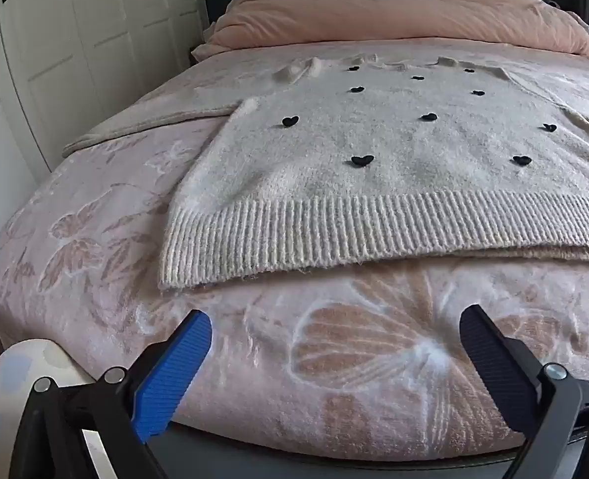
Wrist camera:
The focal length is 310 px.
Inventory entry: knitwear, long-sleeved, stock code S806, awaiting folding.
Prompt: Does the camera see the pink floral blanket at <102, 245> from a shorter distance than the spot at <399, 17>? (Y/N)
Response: Y.

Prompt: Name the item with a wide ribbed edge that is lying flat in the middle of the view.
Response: A knit sweater

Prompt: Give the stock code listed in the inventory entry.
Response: S806

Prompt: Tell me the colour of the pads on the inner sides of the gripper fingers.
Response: The pads are blue.

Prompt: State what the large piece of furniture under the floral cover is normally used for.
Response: Sleeping or resting on

